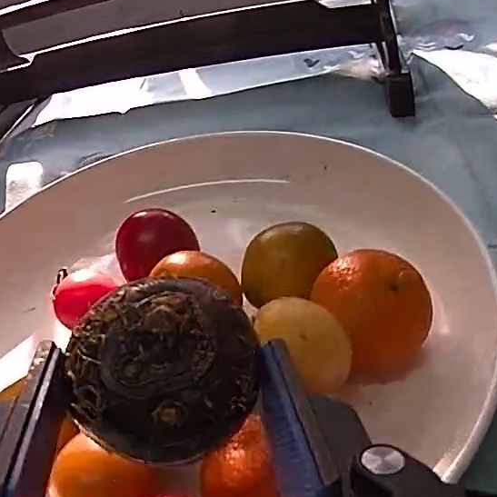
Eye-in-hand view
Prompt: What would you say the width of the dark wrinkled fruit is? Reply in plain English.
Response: Looks like 4.0 centimeters.

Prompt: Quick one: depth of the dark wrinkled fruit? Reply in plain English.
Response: Maybe 10.8 centimeters.

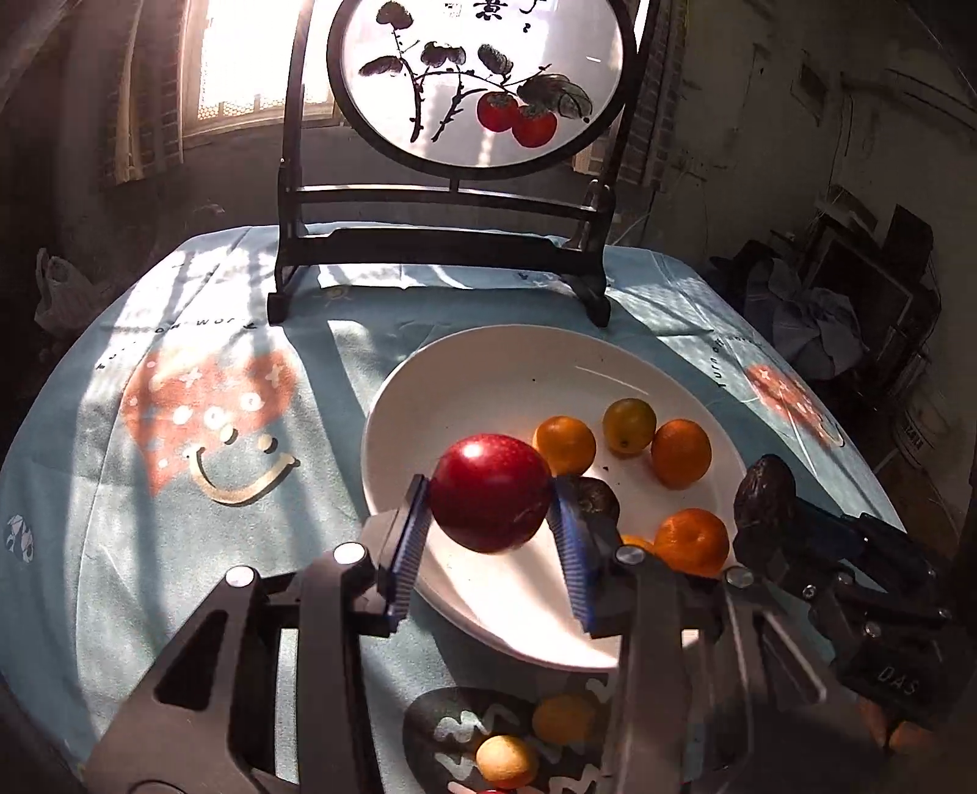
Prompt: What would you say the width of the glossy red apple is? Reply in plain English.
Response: Looks like 3.6 centimeters.

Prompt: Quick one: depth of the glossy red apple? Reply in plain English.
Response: Maybe 10.2 centimeters.

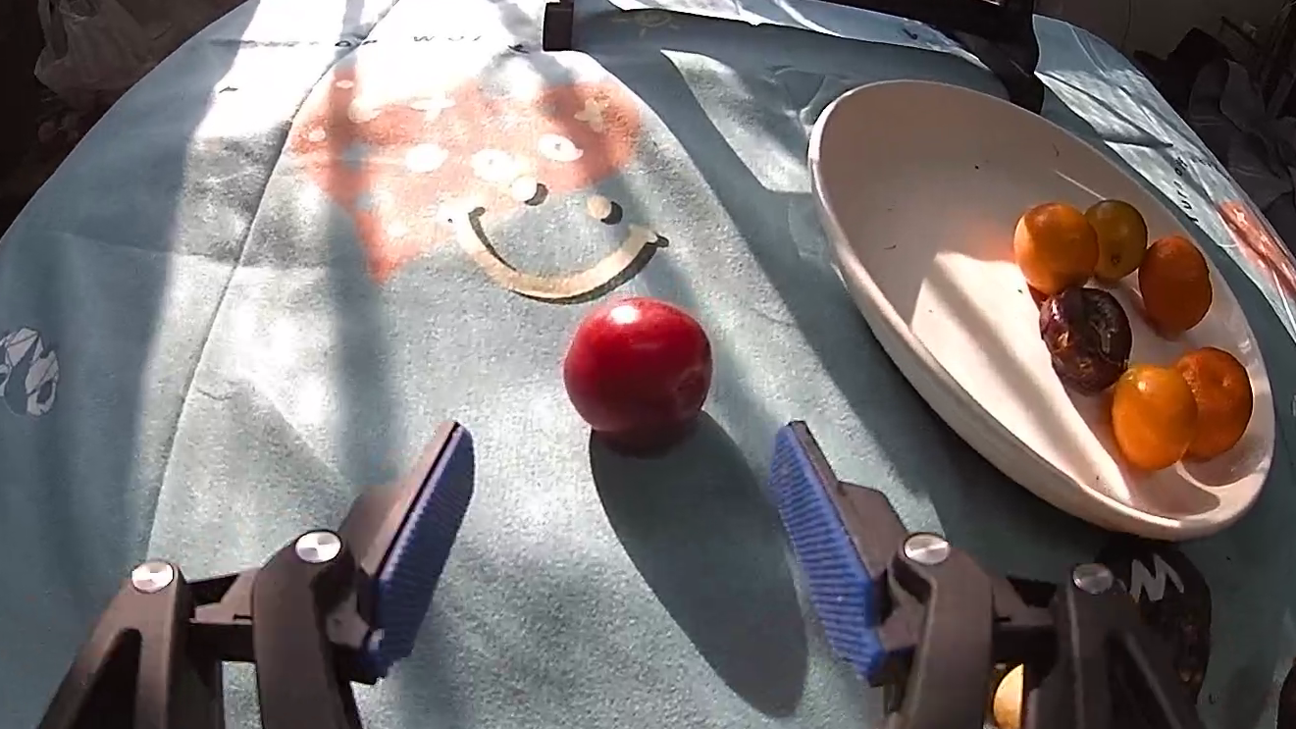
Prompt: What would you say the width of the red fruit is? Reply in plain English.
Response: Looks like 3.9 centimeters.

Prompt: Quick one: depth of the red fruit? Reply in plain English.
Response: Maybe 14.9 centimeters.

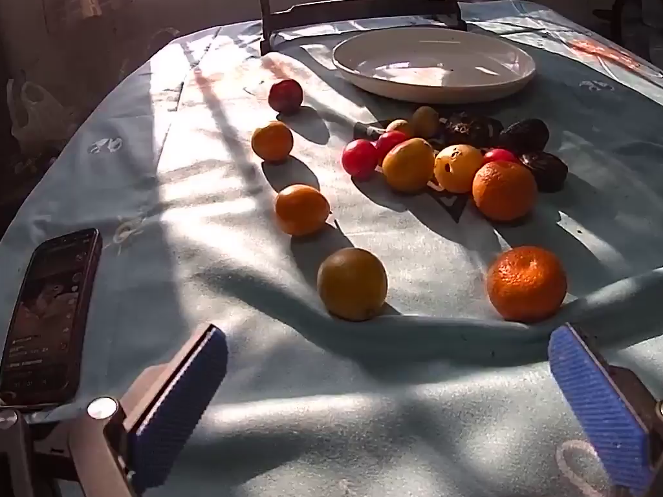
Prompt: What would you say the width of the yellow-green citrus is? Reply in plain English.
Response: Looks like 3.8 centimeters.

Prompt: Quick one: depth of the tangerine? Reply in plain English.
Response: Maybe 19.4 centimeters.

